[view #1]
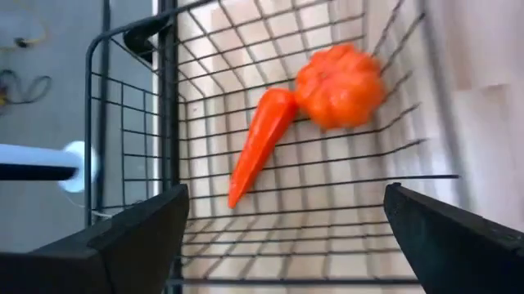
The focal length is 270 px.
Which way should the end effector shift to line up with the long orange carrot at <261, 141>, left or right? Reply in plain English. Going by the photo, left.
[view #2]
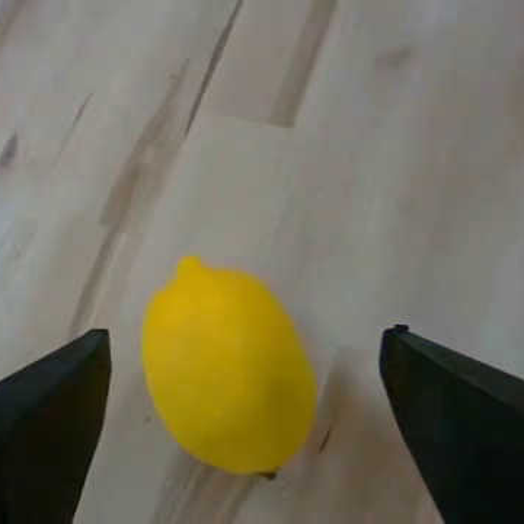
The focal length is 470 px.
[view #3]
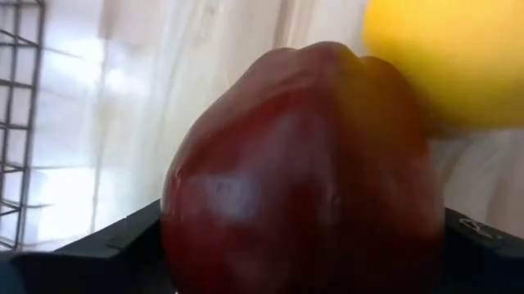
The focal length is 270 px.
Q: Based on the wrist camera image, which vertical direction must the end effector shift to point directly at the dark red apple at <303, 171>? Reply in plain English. Should be up.
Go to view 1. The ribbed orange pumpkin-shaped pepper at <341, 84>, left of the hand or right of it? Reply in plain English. From what I can see, right.
